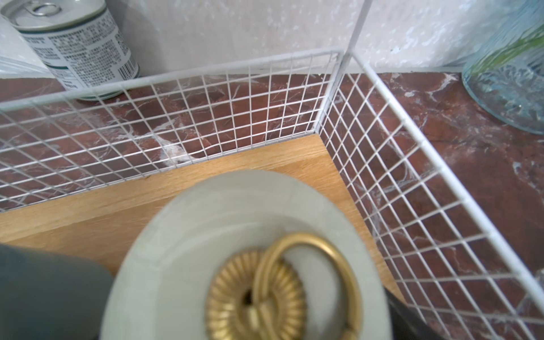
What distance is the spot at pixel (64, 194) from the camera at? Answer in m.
0.147 m

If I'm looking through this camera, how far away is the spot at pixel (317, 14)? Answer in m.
0.214 m

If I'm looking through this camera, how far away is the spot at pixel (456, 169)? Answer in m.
0.181 m

